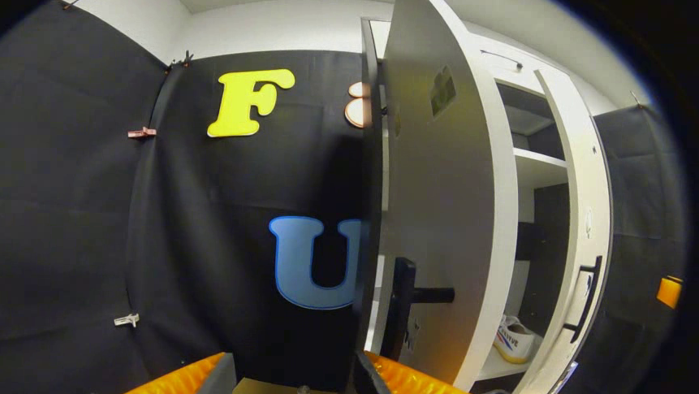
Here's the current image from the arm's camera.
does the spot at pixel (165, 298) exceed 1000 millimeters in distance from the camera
No
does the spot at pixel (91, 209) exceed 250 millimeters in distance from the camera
Yes
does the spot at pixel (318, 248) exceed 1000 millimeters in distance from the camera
No
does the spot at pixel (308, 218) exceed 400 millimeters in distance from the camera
Yes
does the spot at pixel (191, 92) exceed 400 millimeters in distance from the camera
Yes
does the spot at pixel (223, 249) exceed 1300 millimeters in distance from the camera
No
